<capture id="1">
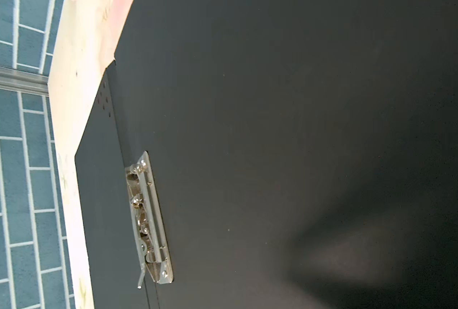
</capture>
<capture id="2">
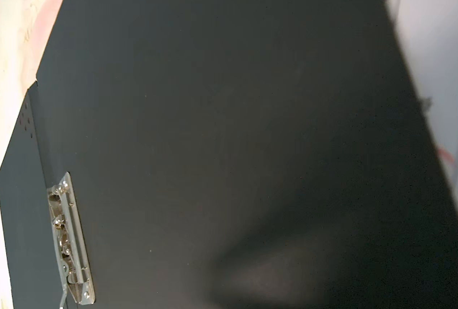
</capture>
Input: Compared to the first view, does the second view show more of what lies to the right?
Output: yes
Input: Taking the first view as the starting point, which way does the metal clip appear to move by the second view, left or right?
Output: left
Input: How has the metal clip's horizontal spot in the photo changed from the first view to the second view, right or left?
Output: left
